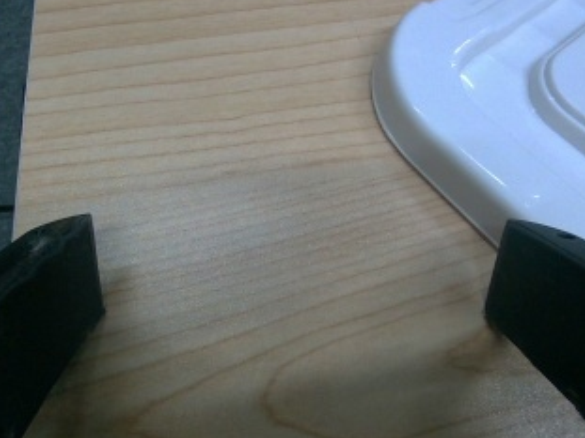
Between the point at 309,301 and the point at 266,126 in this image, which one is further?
the point at 266,126

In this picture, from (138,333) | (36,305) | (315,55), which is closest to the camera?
(36,305)

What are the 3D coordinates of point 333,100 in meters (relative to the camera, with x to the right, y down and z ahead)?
(0.012, -0.037, 0.128)

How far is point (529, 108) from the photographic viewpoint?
4.78 inches

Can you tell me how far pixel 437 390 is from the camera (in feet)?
0.311

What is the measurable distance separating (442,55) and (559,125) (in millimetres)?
37

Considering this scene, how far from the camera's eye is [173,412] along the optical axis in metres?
0.088

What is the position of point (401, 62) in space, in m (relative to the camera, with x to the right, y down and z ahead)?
(0.030, -0.044, 0.117)

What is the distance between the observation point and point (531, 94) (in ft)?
0.401

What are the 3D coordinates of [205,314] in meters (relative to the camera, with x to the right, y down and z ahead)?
(-0.021, 0.023, 0.097)

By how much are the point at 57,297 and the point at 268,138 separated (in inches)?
2.91

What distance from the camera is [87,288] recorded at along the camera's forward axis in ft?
0.242

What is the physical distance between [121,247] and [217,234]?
25 mm

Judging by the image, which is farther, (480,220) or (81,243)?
(480,220)

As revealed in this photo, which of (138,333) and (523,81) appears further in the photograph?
(523,81)

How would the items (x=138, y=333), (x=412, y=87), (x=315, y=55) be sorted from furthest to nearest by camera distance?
(x=315, y=55)
(x=412, y=87)
(x=138, y=333)

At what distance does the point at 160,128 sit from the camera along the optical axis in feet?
0.389

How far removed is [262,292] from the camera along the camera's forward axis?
3.97 inches

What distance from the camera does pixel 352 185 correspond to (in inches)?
4.56

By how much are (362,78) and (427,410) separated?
0.097m

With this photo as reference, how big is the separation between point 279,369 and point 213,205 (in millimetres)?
45

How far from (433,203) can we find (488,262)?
2.0 centimetres

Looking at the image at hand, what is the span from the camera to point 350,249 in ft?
0.353
